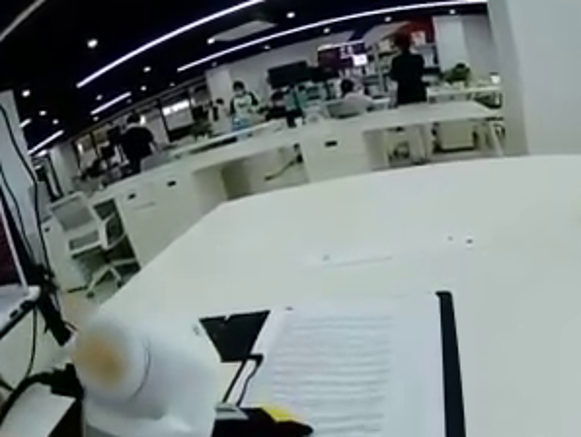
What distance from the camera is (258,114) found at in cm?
604.7

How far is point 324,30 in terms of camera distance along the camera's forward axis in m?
6.274

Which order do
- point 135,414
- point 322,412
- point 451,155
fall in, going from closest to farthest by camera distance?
point 135,414, point 322,412, point 451,155

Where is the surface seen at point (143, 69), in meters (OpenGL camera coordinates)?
(-2.320, 2.448, -5.949)

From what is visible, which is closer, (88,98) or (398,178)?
(398,178)

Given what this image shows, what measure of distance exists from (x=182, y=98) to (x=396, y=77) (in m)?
3.468

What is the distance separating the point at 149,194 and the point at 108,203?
648mm

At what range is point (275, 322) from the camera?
49.1cm

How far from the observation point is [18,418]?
479mm

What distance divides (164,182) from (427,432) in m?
2.765

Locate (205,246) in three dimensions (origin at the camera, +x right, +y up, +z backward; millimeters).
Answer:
(-194, -59, -931)

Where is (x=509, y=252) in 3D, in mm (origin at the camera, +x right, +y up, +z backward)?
(306, -36, -522)

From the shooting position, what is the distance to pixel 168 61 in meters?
6.043

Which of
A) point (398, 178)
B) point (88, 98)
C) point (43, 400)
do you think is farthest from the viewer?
point (88, 98)

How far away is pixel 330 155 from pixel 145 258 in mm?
1554

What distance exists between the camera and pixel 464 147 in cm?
462.2

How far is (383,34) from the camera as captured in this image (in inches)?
245.83

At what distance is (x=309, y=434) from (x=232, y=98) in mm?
6366

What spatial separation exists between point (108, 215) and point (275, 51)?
4.333 metres

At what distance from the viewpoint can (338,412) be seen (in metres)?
0.315

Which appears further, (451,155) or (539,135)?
(451,155)

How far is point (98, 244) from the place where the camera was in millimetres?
3098

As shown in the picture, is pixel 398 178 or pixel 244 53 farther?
pixel 244 53
